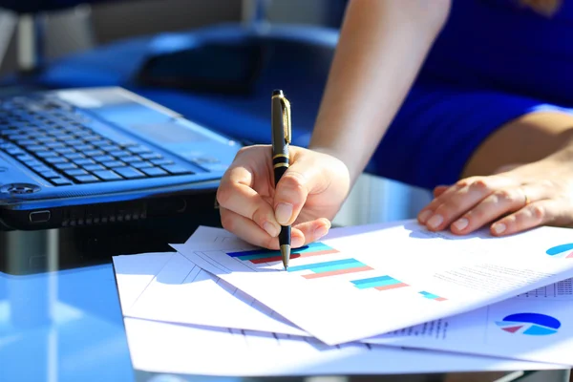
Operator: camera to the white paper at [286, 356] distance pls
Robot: 29.9 in.
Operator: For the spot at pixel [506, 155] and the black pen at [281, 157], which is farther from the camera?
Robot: The spot at pixel [506, 155].
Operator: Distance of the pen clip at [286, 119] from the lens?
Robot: 36.9 in.
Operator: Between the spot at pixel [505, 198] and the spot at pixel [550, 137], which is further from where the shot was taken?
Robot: The spot at pixel [550, 137].
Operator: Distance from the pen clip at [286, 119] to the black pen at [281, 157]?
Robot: 1.3 in.
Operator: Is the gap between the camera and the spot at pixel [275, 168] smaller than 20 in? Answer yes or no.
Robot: No.
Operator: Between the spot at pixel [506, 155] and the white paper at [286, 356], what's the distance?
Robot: 20.6 in.
